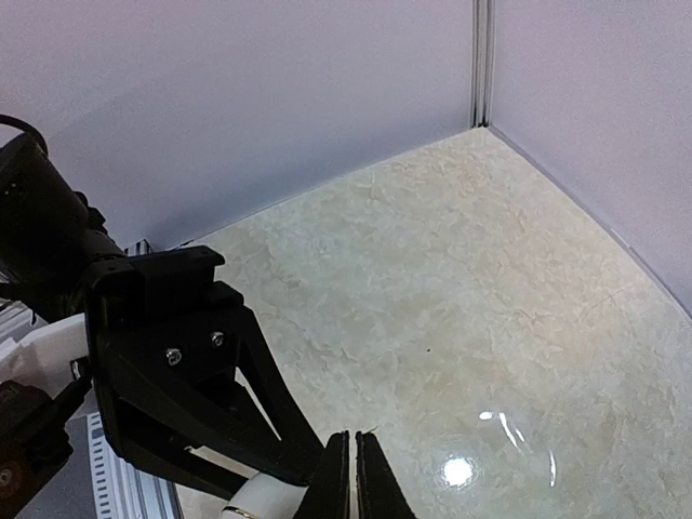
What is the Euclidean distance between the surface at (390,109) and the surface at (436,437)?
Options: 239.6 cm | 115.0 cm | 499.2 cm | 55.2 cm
55.2 cm
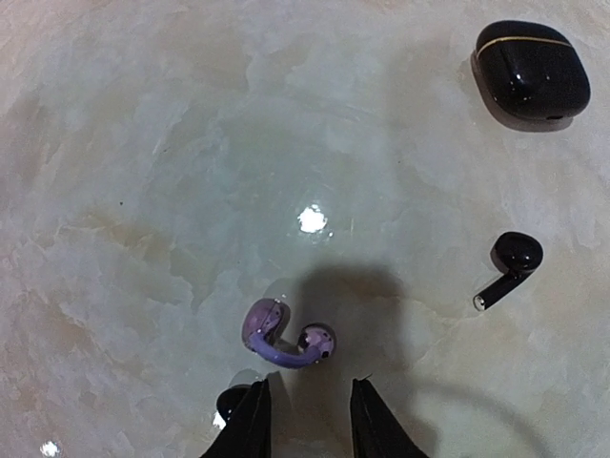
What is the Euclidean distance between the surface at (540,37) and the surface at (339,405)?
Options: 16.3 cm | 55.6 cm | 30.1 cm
16.3 cm
